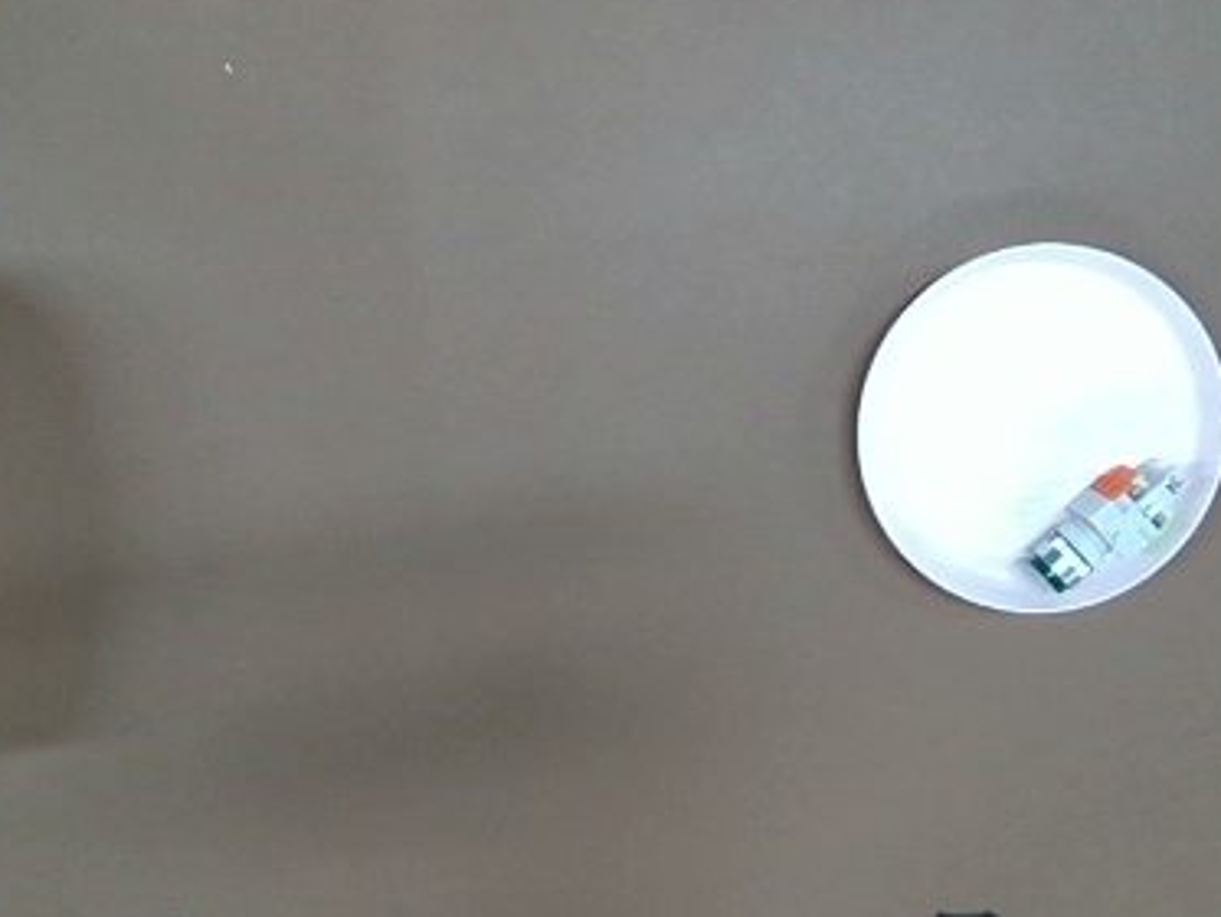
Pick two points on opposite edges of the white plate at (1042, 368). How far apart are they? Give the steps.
Actual size ≈ 18.2 cm
Edge pixels: (1044, 247), (1044, 610)
Size in pixels = 610 - 247 = 363 px
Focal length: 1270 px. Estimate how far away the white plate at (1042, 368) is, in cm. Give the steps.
Distance = focal length · actual size / size in pixels = 1270 · 18.2 / 363 = 63.7 cm
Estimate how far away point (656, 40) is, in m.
0.620
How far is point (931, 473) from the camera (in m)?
0.643
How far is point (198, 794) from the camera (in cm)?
67.8
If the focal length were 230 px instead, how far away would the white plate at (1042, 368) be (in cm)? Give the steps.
Distance = focal length · actual size / size in pixels = 230 · 18.2 / 363 = 11.5 cm
